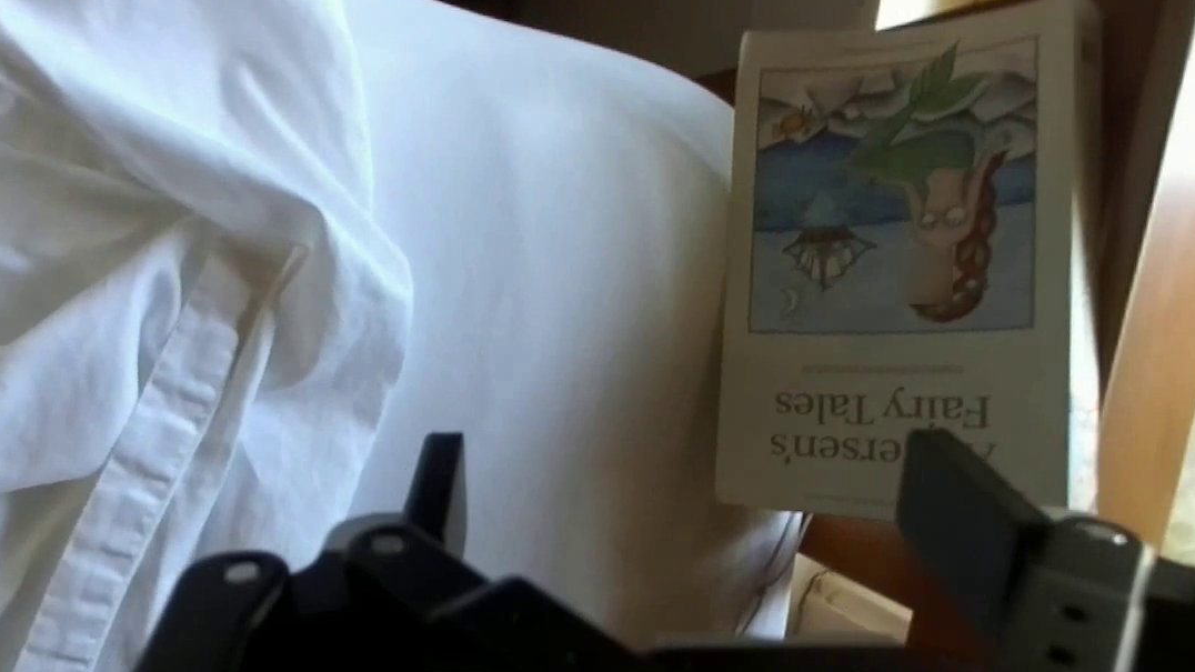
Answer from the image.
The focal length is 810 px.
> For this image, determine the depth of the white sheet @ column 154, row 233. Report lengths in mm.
233mm or so.
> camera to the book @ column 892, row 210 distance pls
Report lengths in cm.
Roughly 32.5cm from the viewpoint.
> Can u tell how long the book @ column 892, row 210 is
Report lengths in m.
Roughly 0.197m.
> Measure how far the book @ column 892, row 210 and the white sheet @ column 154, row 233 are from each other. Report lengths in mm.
The distance is about 269mm.
